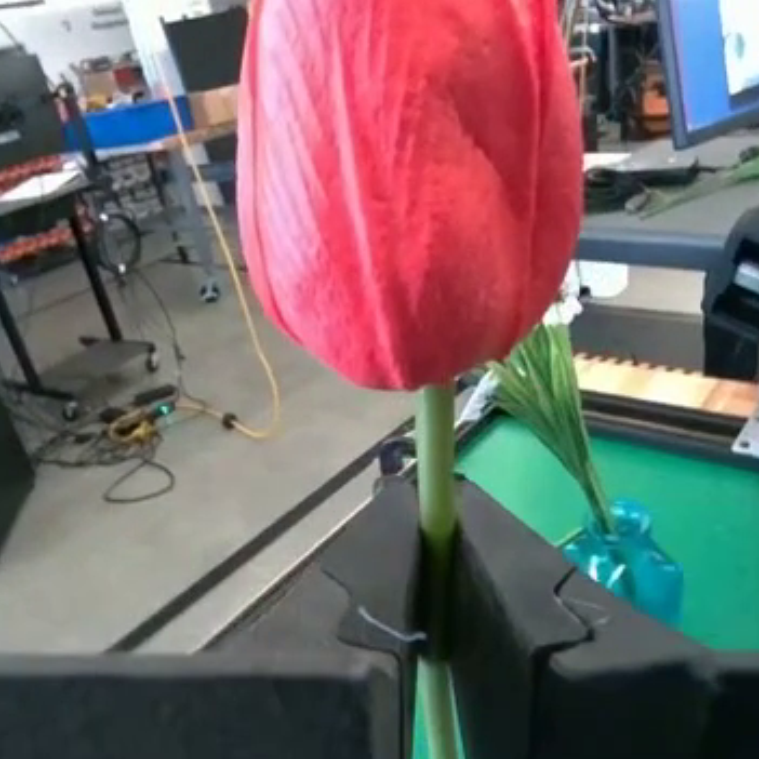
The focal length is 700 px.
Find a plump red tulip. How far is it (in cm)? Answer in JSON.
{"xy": [409, 117], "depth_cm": 7.3}
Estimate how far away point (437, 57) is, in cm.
7.2
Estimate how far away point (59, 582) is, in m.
2.17
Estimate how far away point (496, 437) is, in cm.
85.6
